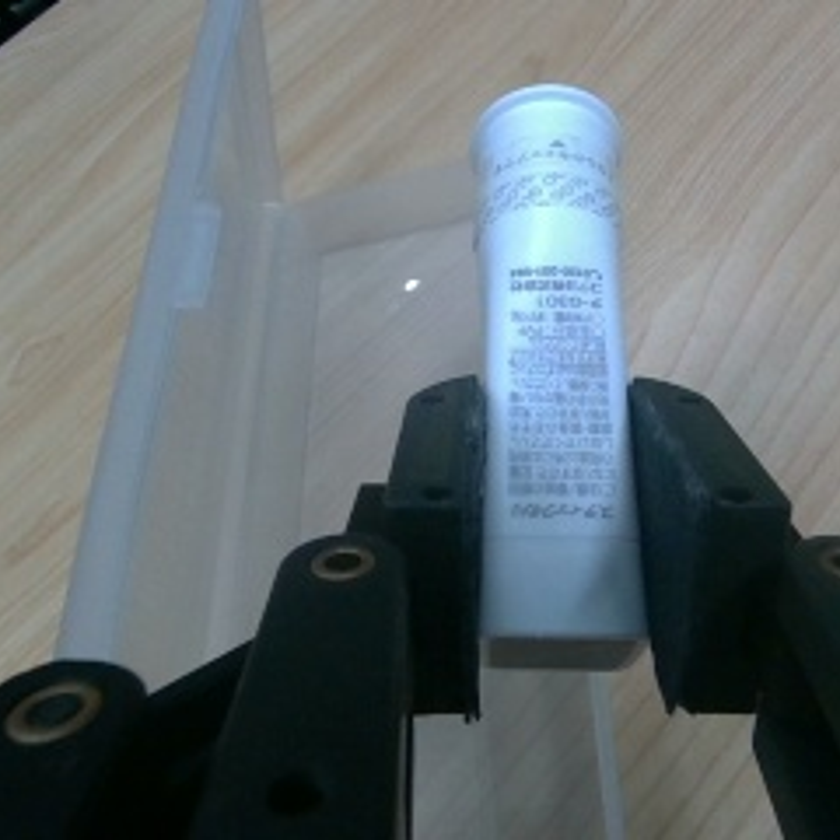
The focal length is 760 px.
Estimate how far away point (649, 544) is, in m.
0.090
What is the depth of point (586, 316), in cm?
10.6
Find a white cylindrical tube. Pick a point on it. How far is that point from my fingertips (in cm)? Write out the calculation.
Where the fingertips would meet: at (548, 471), depth ≈ 11.4 cm
White cylindrical tube: at (561, 579), depth ≈ 9.0 cm
Forward = object depth - fingertip depth = 9.0 - 11.4 = -2.4 cm
Right of the fingertips ≈ 0.0 cm
Down from the fingertips ≈ 1.1 cm
Straight-line distance = √(forward² + right² + down²) = √((-2.4)² + 0.0² + 1.1²) = 2.6 cm
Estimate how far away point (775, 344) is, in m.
0.173
